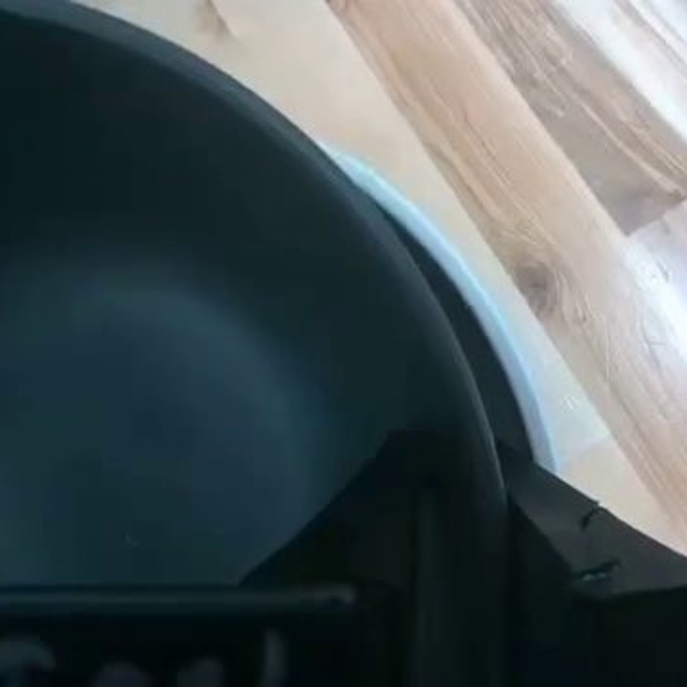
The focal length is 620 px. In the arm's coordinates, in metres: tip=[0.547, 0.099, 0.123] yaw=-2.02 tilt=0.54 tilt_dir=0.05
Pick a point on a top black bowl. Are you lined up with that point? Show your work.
Top black bowl: pixel (52, 382)
Spot straight below the gripper: (501, 433)
Gap right in the picture ≈ -0.094 m
Gap up in the picture ≈ 0.013 m
Picture right, in the arm's axes = (cos(yaw), sin(yaw)) = (cos(-2.02), sin(-2.02)) = (-0.434, -0.901)
Picture up, in the arm's axes = (-sin(yaw), cos(yaw)) = (0.901, -0.434)
Move = gap right × picture right + gap up × picture up = -0.094 × (-0.434, -0.901) + 0.013 × (0.901, -0.434) = (0.053, 0.079) m
New position = tip + move = (0.547, 0.099) + (0.053, 0.079) = (0.600, 0.178) m
Length of the move = √(0.053² + 0.079²) = 0.095 m
Lined up (within 0.02 m)? 0.095 ≥ 0.02, so no
